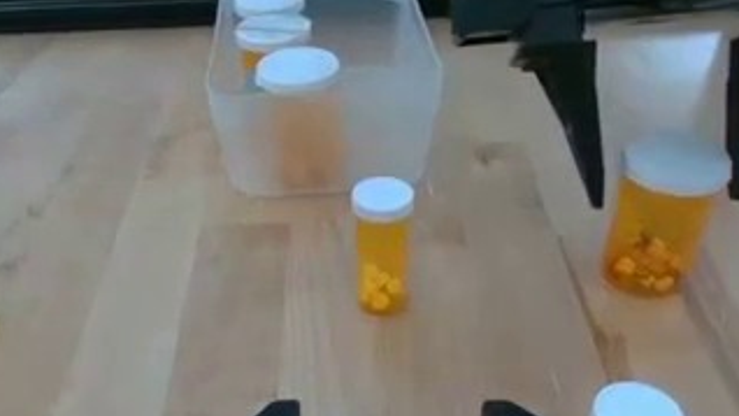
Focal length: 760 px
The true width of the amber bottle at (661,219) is 3.9 centimeters.
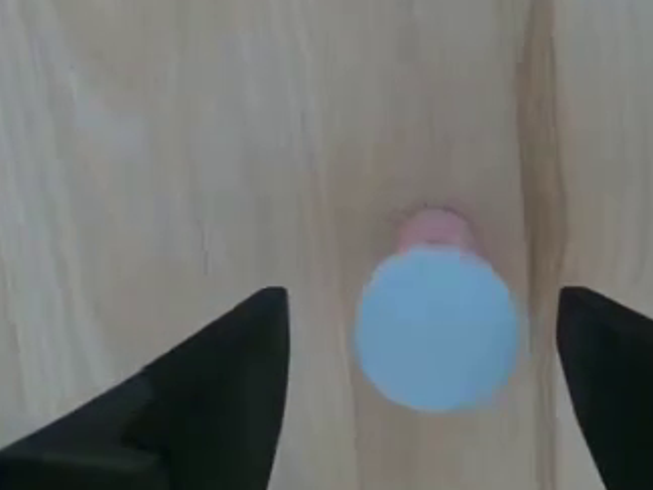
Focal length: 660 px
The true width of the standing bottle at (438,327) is 2.6 centimeters.
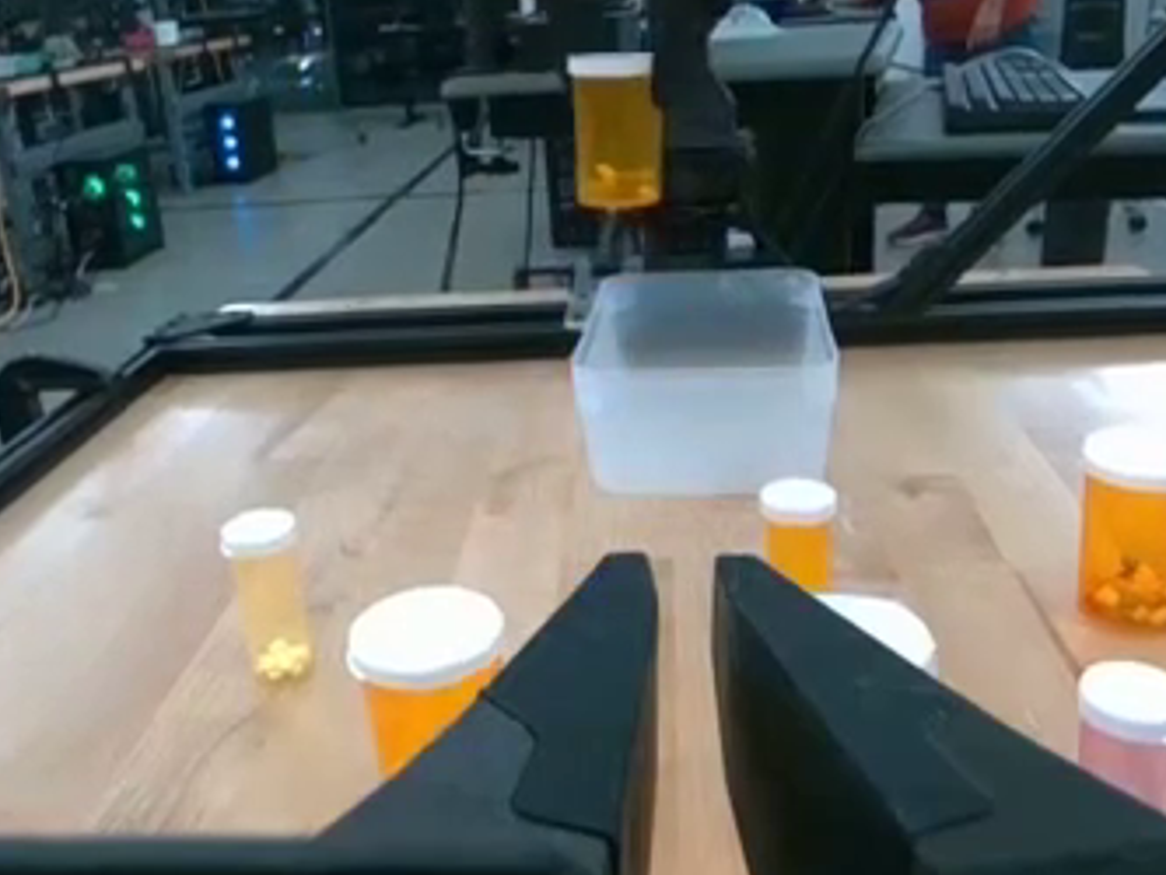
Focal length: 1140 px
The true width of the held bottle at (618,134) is 4.2 centimeters.
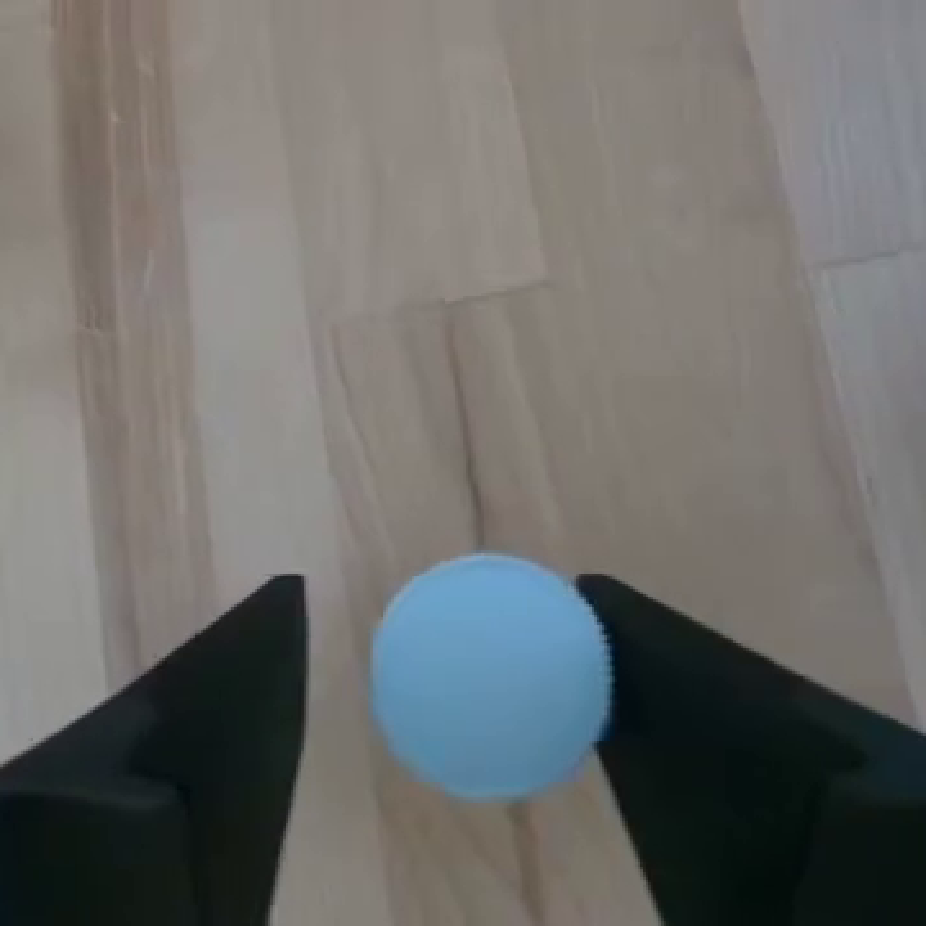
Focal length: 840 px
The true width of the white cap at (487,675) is 2.5 centimeters.
